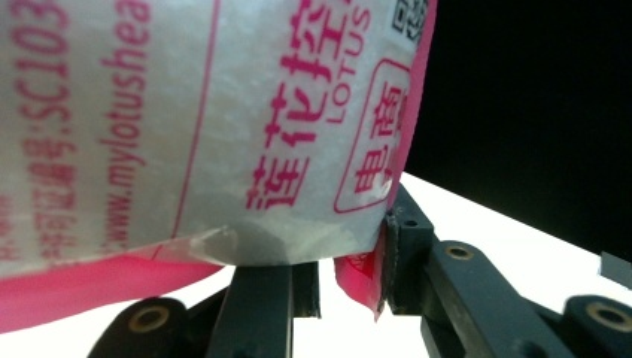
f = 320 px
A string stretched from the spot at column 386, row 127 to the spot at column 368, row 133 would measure 0.2 inches.
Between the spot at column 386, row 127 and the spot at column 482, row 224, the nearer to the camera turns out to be the spot at column 386, row 127.
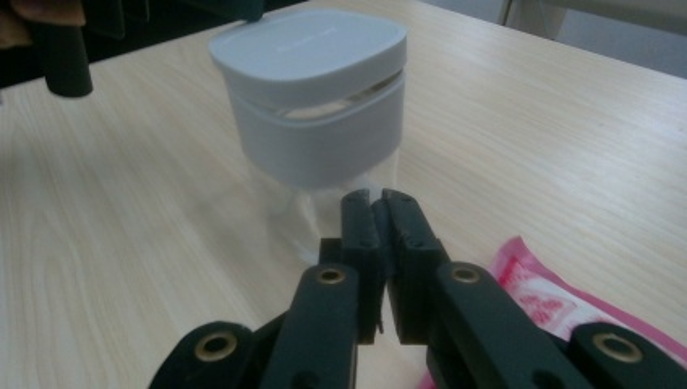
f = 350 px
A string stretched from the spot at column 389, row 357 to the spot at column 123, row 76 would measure 16.1 inches.
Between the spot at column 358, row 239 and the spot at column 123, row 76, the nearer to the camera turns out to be the spot at column 358, row 239.
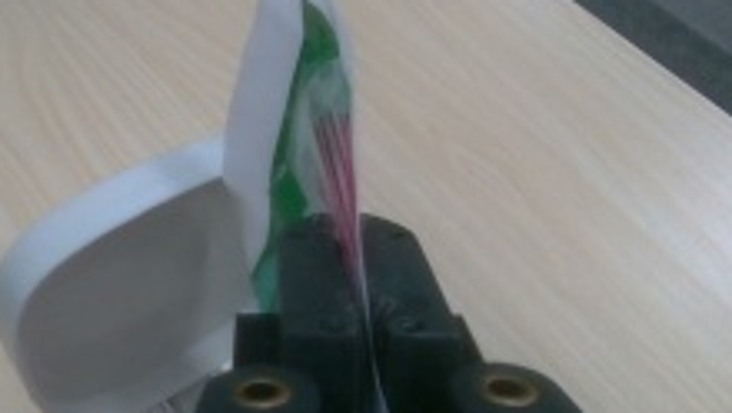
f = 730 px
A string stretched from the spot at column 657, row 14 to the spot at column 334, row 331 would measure 66.8 inches.
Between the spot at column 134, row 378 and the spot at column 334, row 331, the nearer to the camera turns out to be the spot at column 334, row 331.
